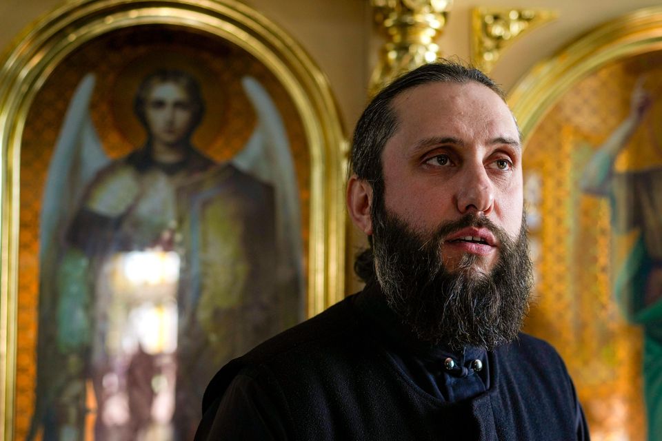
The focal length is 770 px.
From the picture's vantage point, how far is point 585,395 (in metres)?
3.08

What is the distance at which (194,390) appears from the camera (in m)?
2.86

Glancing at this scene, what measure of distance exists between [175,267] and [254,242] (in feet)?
1.01

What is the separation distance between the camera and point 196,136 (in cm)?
292

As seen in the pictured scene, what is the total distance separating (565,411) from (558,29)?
1.79 meters

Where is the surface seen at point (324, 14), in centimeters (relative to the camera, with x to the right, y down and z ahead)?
(-3, -82, 306)

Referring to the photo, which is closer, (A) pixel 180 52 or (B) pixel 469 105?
(B) pixel 469 105

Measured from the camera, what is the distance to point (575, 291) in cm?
307

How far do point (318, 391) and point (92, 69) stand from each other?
183 cm

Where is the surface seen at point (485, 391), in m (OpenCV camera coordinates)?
(0.33, 0.37, 1.68)

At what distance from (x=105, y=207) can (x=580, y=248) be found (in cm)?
184

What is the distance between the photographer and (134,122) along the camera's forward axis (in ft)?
9.45

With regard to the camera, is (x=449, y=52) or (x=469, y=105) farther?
(x=449, y=52)

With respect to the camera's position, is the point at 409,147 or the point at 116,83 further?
the point at 116,83

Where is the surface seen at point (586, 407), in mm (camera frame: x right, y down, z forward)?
(1016, 745, 3078)

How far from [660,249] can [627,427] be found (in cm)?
72

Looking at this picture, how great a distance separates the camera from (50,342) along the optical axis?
276cm

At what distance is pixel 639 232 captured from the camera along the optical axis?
10.2ft

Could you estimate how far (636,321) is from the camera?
122 inches

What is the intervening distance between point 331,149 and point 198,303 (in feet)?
2.51

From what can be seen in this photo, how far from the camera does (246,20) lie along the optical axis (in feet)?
9.61
